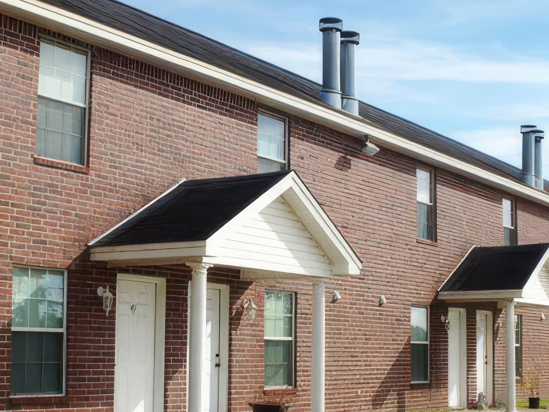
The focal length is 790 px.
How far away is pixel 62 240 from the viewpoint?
1045cm

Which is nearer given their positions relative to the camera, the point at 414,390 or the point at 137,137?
the point at 137,137

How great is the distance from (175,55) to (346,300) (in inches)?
251

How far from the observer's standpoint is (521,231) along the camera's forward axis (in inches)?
885

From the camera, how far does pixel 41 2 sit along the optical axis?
32.5ft

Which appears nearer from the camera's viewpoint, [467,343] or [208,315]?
[208,315]

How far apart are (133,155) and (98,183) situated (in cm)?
85

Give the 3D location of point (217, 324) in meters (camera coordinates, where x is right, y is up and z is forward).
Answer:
(-0.94, -1.94, 12.95)

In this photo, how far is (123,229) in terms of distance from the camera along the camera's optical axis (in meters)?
11.0

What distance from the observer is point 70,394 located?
409 inches

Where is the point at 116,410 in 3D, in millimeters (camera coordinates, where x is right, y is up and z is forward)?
(-2215, -2879, 11167)

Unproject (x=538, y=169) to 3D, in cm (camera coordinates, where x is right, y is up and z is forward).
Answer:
(859, 120, 2577)

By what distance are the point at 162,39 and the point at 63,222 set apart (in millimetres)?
3961

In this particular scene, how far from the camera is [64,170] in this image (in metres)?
10.6

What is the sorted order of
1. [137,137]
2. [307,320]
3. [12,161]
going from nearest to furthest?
[12,161] < [137,137] < [307,320]

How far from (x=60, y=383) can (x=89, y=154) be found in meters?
3.09

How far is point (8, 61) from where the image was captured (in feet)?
33.0

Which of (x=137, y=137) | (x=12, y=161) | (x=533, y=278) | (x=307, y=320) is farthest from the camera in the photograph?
(x=533, y=278)

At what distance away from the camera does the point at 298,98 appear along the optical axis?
46.7 feet

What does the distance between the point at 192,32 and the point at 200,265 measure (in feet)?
28.6

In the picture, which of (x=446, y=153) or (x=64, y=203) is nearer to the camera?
(x=64, y=203)

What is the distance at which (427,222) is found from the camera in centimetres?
1883

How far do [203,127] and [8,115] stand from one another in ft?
11.9
